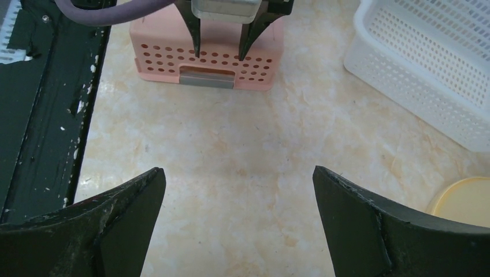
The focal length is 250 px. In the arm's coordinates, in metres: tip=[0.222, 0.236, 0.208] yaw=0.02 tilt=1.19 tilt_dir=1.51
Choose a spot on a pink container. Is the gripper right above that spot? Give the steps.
Pink container: pixel (167, 62)
Going straight down, the gripper lands at: (211, 200)
Error right in the picture: about -0.069 m
Error up in the picture: about 0.171 m
Picture right, in the arm's axes = (cos(yaw), sin(yaw)) = (cos(0.02), sin(0.02)) = (1.000, 0.020)
Picture up, in the arm's axes = (-sin(yaw), cos(yaw)) = (-0.020, 1.000)
Move = error right * picture right + error up * picture up = -0.069 * (1.000, 0.020) + 0.171 * (-0.020, 1.000) = (-0.072, 0.170) m
Target = tip + move = (0.222, 0.236) + (-0.072, 0.170) = (0.150, 0.406) m
Length of the move = sqrt((-0.072)^2 + 0.170^2) = 0.185 m
Lined up (within 0.02 m)? 0.185 >= 0.02, so no
